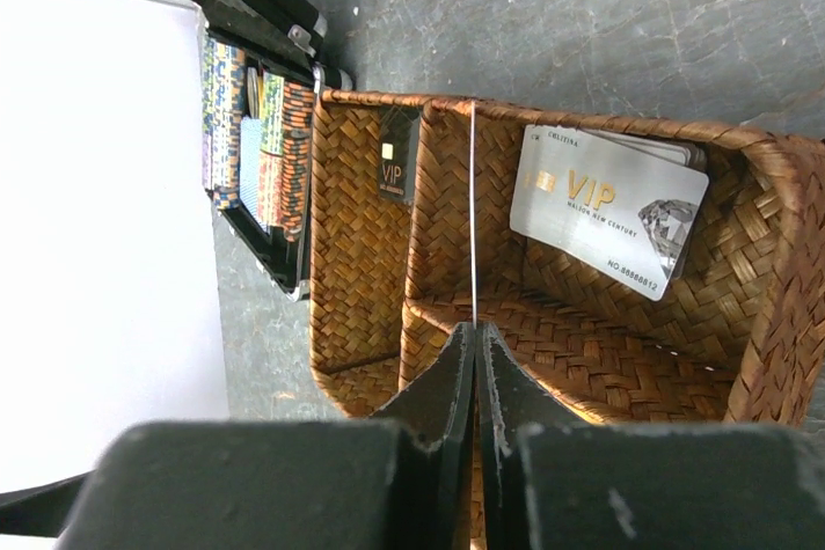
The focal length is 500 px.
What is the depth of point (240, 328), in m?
0.718
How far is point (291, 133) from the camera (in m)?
0.411
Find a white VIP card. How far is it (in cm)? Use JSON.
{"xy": [607, 199], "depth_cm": 21.6}
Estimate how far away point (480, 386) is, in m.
0.095
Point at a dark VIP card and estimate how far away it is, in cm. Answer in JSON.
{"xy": [399, 118], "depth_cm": 28.6}
